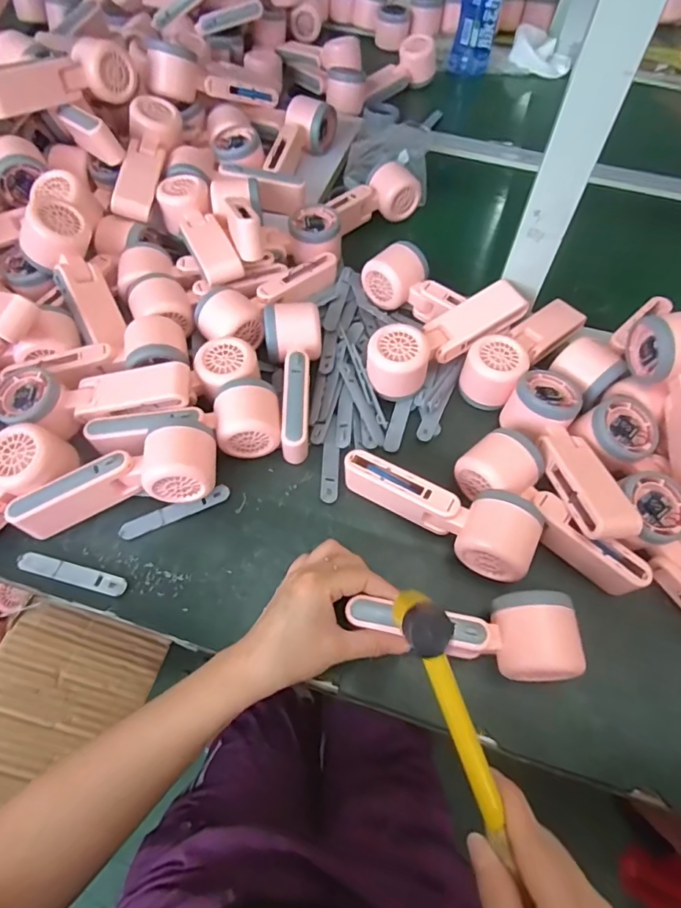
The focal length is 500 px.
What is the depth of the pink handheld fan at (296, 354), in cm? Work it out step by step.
Opposite edges: (289, 303), (301, 463)
True size ≈ 15.3 cm
Apparent size = √((301 − 289)² + (463 − 303)²) = 160 px
Depth = focal length × true size / apparent size = 500 × 15.3 / 160 = 47.8 cm
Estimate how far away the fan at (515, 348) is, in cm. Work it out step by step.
Opposite edges: (464, 399), (563, 301)
True size ≈ 14.5 cm
Apparent size = √((563 − 464)² + (399 − 301)²) = 139 px
Depth = focal length × true size / apparent size = 500 × 14.5 / 139 = 52.2 cm
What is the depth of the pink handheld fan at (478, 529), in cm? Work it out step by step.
Opposite edges: (344, 478), (537, 546)
True size ≈ 17.4 cm
Apparent size = √((537 − 344)² + (546 − 478)²) = 205 px
Depth = focal length × true size / apparent size = 500 × 17.4 / 205 = 42.4 cm
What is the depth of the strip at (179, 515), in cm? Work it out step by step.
Opposite edges: (118, 535), (230, 491)
True size ≈ 10.6 cm
Apparent size = √((230 − 118)² + (535 − 491)²) = 120 px
Depth = focal length × true size / apparent size = 500 × 10.6 / 120 = 44.2 cm
